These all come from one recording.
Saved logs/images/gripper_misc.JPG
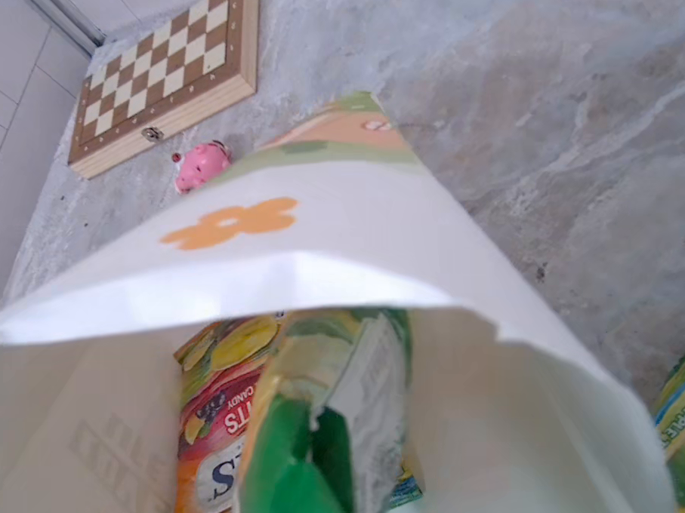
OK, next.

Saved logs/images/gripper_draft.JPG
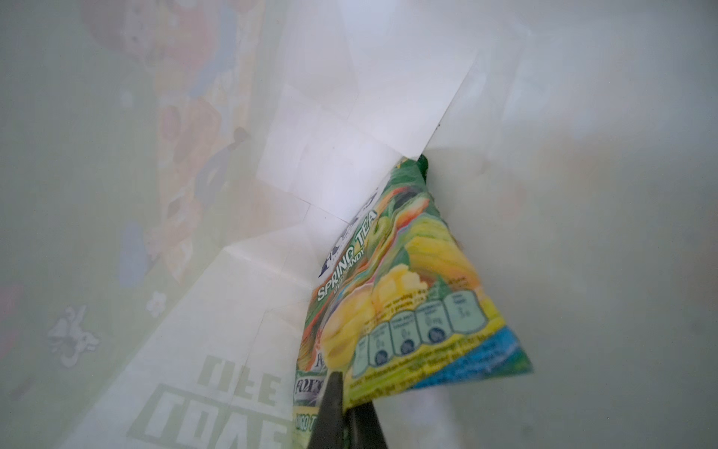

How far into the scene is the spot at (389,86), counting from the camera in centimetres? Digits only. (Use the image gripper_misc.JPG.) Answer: 42.8
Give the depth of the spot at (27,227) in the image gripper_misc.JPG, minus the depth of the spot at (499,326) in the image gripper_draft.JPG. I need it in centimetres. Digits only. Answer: 59.6
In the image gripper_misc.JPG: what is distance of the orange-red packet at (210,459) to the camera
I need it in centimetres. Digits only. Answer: 26.8
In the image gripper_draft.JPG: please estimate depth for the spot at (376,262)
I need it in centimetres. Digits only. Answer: 11.4
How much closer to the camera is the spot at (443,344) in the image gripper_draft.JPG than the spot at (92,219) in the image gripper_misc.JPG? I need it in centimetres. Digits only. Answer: 47.6
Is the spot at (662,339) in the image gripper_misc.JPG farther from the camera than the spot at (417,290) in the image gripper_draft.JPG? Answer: yep
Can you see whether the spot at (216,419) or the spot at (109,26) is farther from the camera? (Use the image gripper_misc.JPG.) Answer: spot at (109,26)
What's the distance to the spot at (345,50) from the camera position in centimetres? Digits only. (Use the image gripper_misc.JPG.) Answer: 46.5
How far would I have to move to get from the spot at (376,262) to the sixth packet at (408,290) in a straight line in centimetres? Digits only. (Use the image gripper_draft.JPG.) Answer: 3.0
